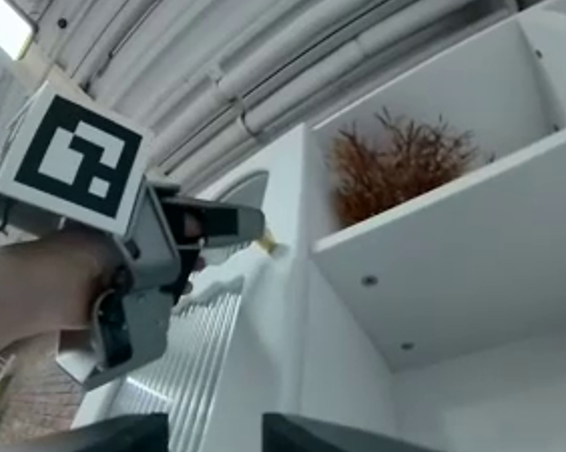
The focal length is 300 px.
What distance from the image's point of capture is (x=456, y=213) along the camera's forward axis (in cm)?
23.8

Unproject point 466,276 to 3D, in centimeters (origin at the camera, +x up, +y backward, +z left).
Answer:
(-4.3, -27.5, -17.5)

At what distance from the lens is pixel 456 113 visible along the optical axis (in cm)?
48.4

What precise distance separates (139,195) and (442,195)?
21.7 cm

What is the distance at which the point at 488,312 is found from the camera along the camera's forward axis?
30.2 cm

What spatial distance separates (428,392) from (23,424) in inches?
72.09

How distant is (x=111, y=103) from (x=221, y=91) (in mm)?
872

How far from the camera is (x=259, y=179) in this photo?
1.721ft

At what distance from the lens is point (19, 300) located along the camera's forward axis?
111 millimetres

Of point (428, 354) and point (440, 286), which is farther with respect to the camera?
point (428, 354)

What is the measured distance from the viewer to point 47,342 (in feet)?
5.867

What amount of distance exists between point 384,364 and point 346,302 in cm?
13.0

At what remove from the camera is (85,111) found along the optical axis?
128 mm

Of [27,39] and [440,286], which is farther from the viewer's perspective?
[27,39]

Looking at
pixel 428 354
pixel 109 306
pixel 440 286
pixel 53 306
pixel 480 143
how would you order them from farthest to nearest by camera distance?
pixel 480 143
pixel 428 354
pixel 440 286
pixel 109 306
pixel 53 306

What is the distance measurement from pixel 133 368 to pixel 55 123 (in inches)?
5.53

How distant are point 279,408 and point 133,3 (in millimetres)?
1705

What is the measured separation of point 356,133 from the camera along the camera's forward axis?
1.701ft

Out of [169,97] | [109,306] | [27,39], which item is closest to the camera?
[109,306]

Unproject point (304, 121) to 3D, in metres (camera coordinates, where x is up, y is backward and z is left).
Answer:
(0.401, -1.170, -0.089)

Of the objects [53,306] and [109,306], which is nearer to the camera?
[53,306]

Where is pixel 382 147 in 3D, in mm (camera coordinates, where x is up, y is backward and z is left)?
(105, -411, -135)

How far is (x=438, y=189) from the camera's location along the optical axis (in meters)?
0.242
